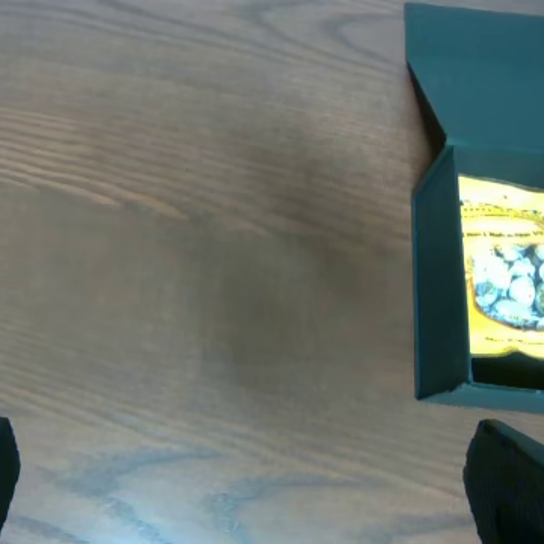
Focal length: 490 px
Query: I need to center on the box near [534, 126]. Shift left or right?
Result: right
